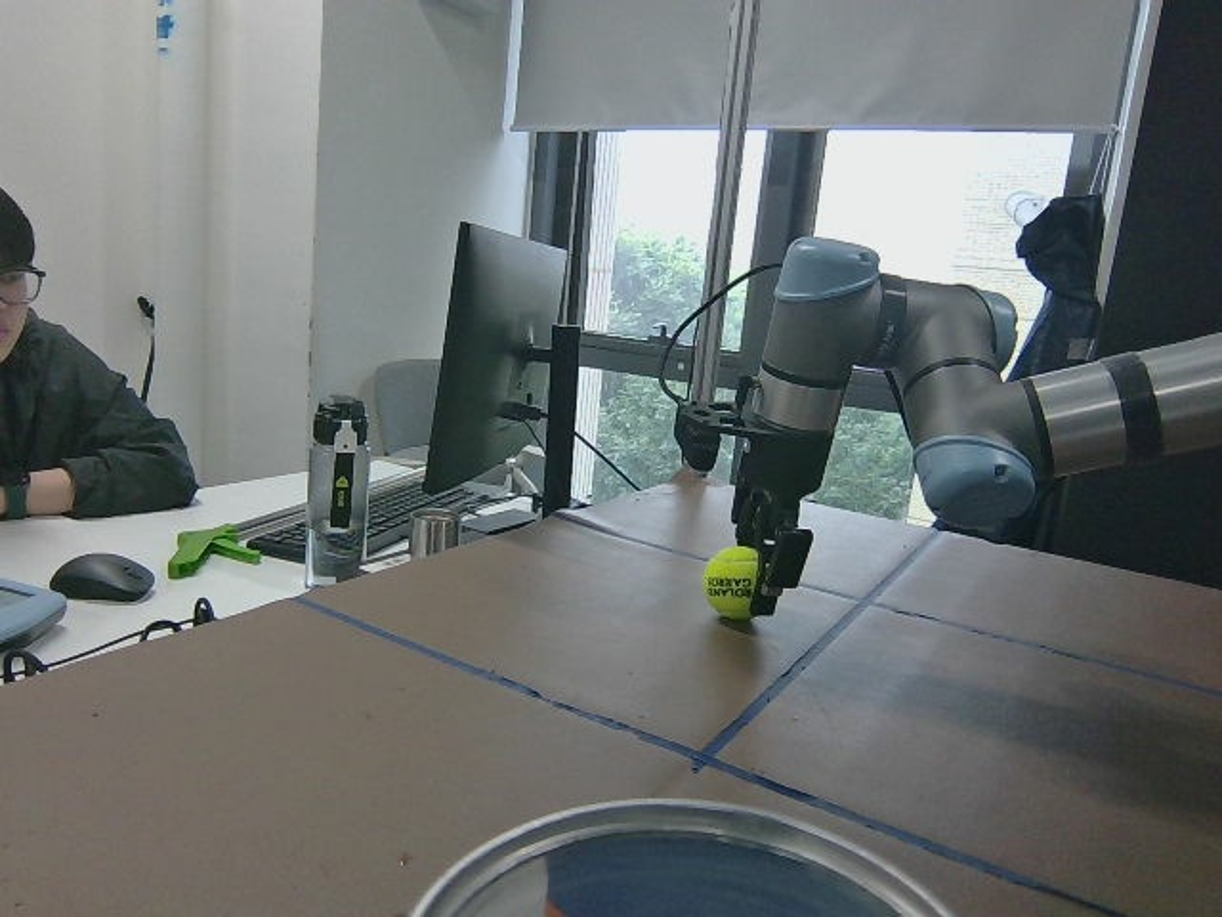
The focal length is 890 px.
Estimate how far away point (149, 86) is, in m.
2.332
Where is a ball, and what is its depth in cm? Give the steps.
Position in the image: (732, 572)
Endpoints: (732, 547), (732, 619)
Apparent size = 619 − 547 = 72 px
True size ≈ 6.6 cm
Distance from the camera = focal length × true size ÷ apparent size = 890 × 6.6 ÷ 72 = 81.6 cm
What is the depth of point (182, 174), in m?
2.359
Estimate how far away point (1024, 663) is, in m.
0.791
